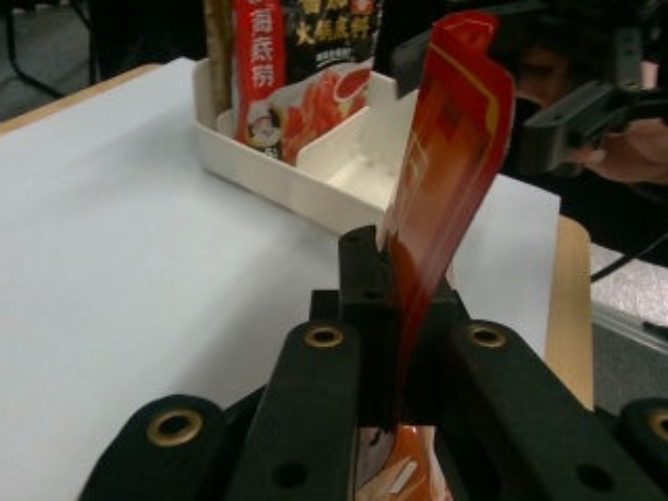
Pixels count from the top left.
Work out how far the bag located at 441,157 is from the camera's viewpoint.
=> In this image, the depth of the bag located at 441,157 is roughly 2.9 in.
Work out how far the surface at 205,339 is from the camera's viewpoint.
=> In this image, the depth of the surface at 205,339 is roughly 11.6 in.
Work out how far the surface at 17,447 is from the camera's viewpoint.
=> In this image, the depth of the surface at 17,447 is roughly 9.0 in.
